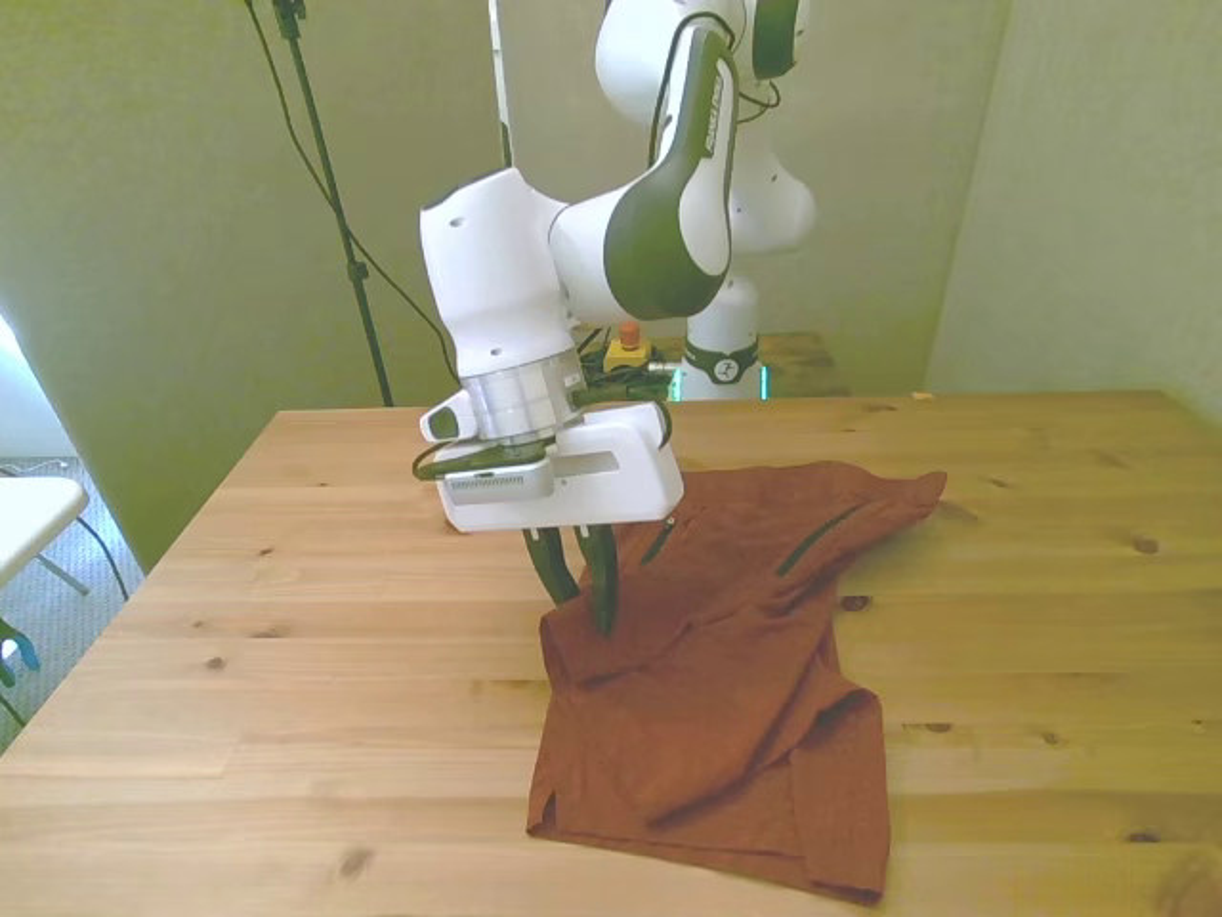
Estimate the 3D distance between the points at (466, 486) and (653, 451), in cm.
16.6
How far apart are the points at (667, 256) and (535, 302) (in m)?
0.093
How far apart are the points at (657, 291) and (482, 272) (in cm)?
11.7
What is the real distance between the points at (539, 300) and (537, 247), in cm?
3.6
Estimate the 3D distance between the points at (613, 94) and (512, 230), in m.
0.242
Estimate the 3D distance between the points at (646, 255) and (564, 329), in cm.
8.1
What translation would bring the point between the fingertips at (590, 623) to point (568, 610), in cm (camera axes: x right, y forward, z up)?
-1.8, -0.2, 1.1
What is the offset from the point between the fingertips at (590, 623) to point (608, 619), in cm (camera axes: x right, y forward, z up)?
1.4, -2.0, 0.7
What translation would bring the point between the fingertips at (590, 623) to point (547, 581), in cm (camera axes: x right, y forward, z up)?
-3.5, -0.7, 3.5
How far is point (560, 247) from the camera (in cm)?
54.7
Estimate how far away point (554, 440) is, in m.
0.539
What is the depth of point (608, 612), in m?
0.586
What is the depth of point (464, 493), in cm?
60.0
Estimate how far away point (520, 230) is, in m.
0.501
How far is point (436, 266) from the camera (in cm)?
50.8
